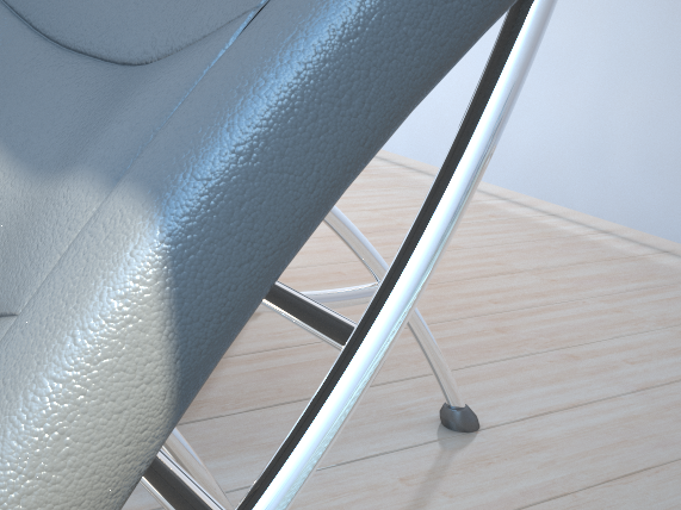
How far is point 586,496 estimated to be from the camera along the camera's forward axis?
180cm

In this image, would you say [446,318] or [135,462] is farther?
[446,318]

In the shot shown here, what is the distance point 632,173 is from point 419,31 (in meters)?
3.18

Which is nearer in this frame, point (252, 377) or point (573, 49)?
point (252, 377)

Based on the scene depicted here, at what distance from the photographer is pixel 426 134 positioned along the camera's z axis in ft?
14.4

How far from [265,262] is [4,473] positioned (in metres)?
0.15

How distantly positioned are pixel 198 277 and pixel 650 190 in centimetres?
321

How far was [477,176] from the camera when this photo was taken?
1.91ft

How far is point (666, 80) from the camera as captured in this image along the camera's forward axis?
340 cm

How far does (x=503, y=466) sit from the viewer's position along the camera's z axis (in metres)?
1.88

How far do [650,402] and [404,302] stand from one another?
178 centimetres

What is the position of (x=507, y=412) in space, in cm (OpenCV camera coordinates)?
(33, 31, 210)

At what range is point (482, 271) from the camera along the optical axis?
120 inches

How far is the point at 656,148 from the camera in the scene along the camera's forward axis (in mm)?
3459

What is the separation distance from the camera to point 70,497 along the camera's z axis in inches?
18.7

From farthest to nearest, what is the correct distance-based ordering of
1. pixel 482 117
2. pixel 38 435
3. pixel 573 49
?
pixel 573 49 → pixel 482 117 → pixel 38 435

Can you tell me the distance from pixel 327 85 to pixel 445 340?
2.01 meters

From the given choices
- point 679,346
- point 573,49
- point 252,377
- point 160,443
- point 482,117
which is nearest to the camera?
point 160,443

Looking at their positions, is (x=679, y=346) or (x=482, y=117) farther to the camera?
(x=679, y=346)

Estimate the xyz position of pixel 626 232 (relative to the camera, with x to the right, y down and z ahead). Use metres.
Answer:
(0.96, -0.08, 3.59)

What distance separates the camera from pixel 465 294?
9.27 feet

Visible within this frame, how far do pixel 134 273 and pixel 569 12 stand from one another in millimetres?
3453

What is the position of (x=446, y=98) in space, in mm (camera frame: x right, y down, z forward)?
(427, -632, 4252)
